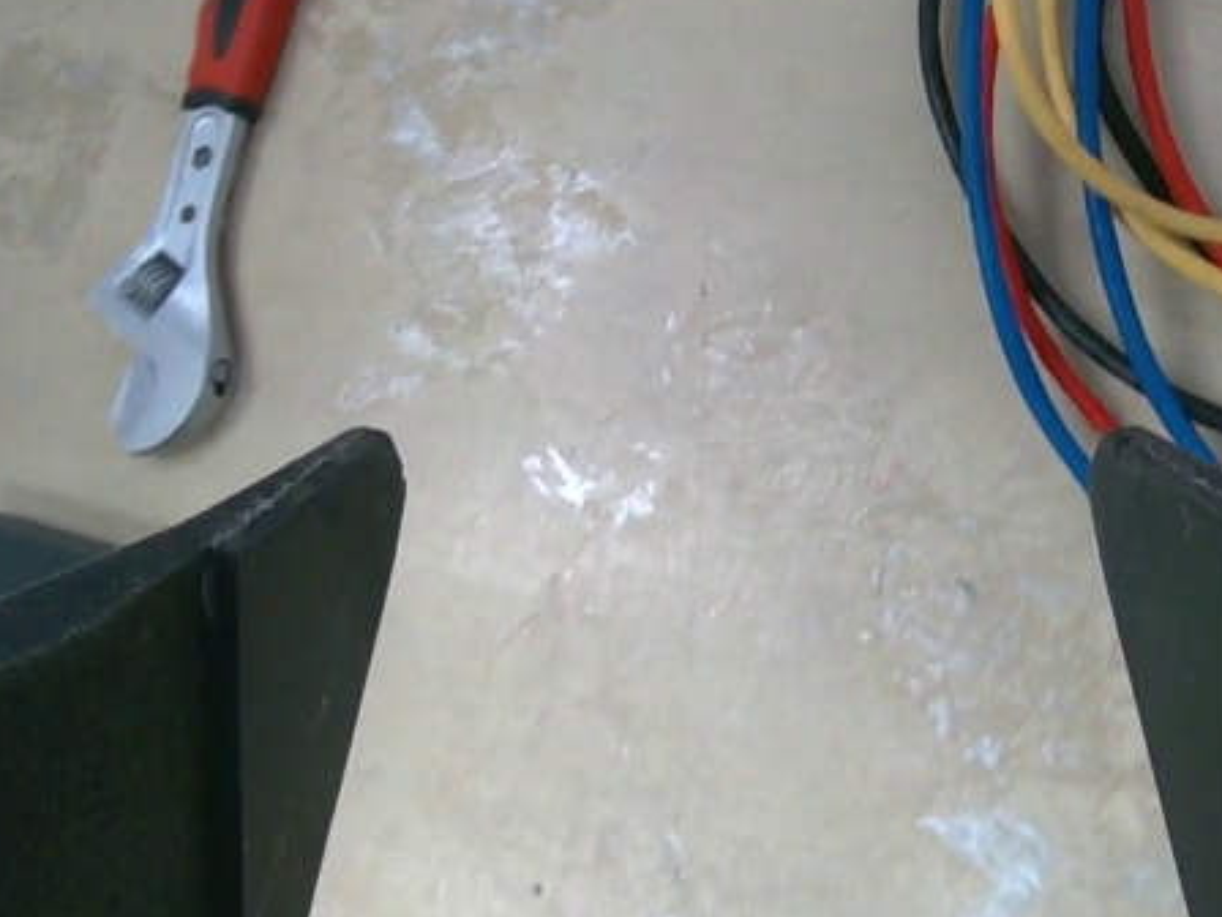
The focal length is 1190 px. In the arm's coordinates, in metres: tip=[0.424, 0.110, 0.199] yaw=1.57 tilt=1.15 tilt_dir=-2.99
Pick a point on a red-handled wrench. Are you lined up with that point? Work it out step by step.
Red-handled wrench: at (162, 304)
Spot straight below the gripper: (977, 628)
Gap right in the picture ≈ -0.268 m
Gap up in the picture ≈ 0.112 m
Picture right, in the arm's axes = (cos(yaw), sin(yaw)) = (cos(1.57), sin(1.57)) = (0.001, 1.000)
Picture up, in the arm's axes = (-sin(yaw), cos(yaw)) = (-1.000, 0.001)
Move = gap right × picture right + gap up × picture up = -0.268 × (0.001, 1.000) + 0.112 × (-1.000, 0.001) = (-0.112, -0.268) m
New position = tip + move = (0.424, 0.110) + (-0.112, -0.268) = (0.312, -0.158) m
Distance to move = √((-0.112)² + (-0.268)²) = 0.290 m
Lined up (within 0.02 m)? 0.290 ≥ 0.02, so no
